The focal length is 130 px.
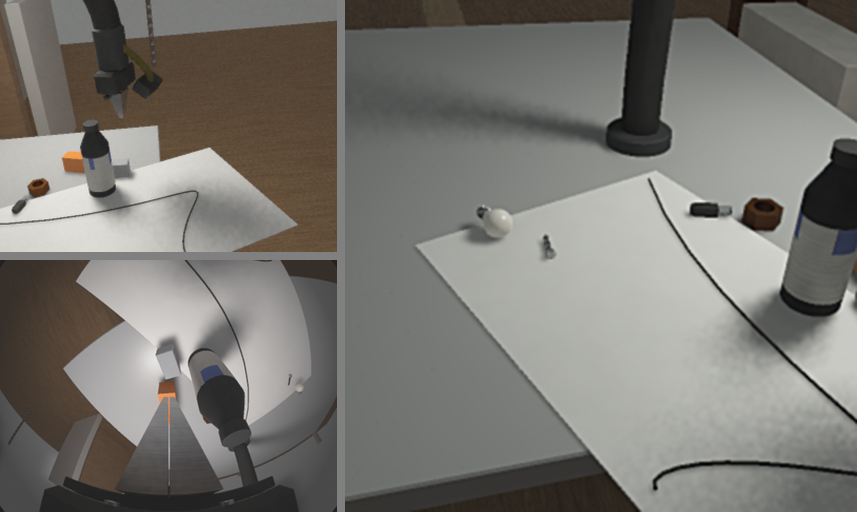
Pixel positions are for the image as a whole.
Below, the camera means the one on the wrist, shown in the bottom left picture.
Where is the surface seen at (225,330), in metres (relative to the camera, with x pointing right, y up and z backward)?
(0.099, 0.096, -0.191)

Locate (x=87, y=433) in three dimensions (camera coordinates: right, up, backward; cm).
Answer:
(-81.3, -48.2, -105.8)

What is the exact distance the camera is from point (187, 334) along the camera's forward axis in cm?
20.0

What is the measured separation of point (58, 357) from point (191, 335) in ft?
4.26

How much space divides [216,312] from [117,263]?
182 millimetres

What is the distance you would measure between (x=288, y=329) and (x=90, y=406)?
62.21 inches

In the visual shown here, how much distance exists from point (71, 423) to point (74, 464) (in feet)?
3.12

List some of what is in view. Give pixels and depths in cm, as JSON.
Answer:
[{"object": "bottle", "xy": [219, 397], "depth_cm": 11.8}, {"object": "bulb", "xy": [299, 387], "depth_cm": 22.9}, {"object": "block", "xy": [169, 362], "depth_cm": 19.4}]

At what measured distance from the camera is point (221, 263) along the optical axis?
12.3 centimetres

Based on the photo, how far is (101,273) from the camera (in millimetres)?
132

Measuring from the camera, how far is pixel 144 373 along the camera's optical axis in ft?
0.81

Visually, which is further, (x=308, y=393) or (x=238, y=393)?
(x=308, y=393)

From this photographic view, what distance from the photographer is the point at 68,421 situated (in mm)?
1449

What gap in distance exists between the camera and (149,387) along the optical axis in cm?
26.4

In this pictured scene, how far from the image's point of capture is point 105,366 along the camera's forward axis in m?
0.24

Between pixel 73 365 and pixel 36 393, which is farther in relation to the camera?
pixel 36 393

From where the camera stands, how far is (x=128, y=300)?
0.17m

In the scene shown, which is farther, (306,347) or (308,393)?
(308,393)
